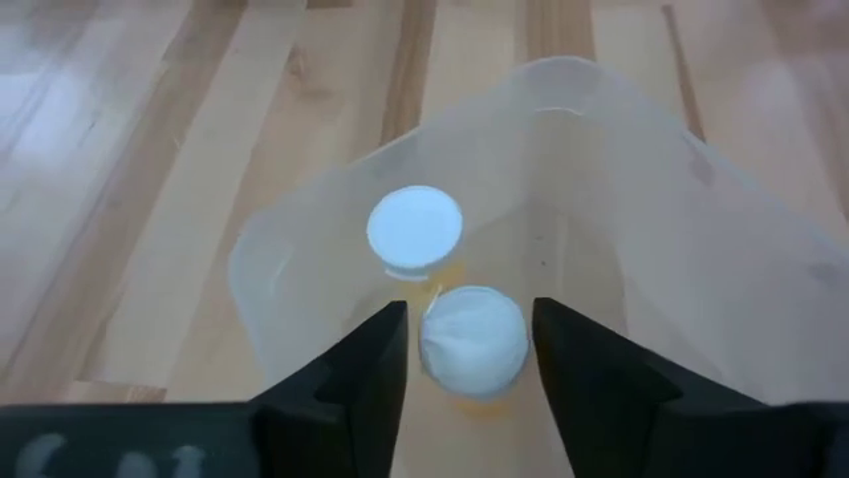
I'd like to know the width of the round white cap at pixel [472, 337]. 25 millimetres.
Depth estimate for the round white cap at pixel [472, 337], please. 99 millimetres.
